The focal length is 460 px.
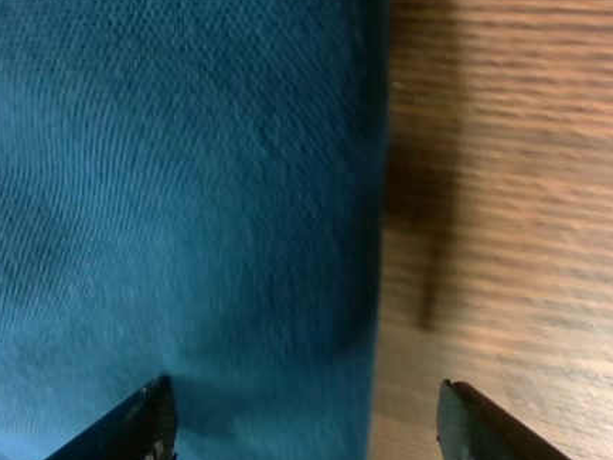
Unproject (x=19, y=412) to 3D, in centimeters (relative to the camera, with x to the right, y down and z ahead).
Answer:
(-9.1, 5.8, 14.6)

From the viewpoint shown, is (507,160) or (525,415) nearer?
(507,160)

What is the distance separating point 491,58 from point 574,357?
0.226ft

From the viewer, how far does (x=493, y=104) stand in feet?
0.289

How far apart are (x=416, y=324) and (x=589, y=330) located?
0.038 m

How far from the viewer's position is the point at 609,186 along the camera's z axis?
0.285 feet

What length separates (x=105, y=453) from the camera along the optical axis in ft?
0.208

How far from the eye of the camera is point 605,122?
8.3 centimetres

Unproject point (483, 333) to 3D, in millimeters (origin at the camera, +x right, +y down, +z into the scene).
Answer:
(42, 25, 108)

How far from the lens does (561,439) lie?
4.41 inches

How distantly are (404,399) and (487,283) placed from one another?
42 millimetres

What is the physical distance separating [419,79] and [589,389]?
0.081 meters

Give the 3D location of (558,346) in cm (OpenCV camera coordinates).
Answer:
(5.8, 2.7, 10.3)

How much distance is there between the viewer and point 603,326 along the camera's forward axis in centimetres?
9.8

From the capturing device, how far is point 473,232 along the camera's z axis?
3.90 inches

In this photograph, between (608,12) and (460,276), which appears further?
(460,276)

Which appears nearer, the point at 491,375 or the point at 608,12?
the point at 608,12

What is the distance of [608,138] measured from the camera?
0.084 metres

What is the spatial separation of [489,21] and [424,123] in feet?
0.071

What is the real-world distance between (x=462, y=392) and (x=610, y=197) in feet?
0.156

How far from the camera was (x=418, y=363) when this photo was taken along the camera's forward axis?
0.117m
